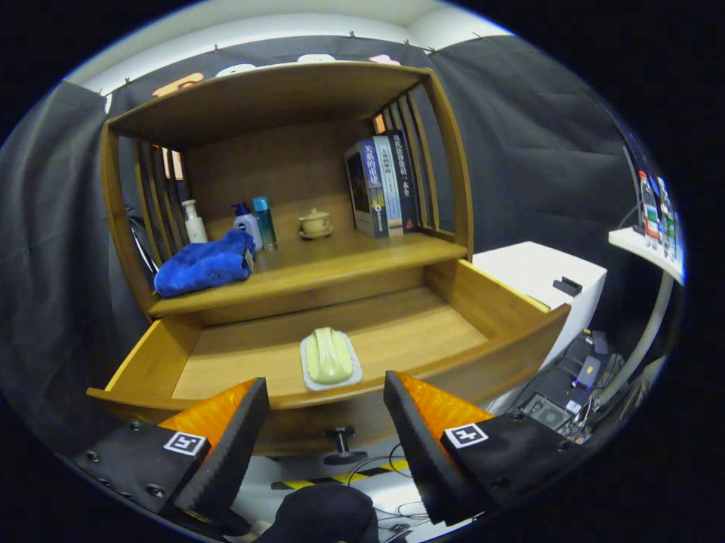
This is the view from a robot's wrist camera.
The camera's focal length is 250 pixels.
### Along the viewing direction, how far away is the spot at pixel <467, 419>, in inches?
About 3 inches from the camera.

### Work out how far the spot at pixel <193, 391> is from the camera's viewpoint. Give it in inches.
It's roughly 10 inches from the lens.

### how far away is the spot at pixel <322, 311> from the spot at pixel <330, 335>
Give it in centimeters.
~13 centimeters

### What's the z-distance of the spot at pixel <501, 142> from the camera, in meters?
0.96 meters or so.

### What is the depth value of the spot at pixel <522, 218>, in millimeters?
1040 millimeters.

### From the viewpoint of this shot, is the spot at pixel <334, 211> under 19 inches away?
no

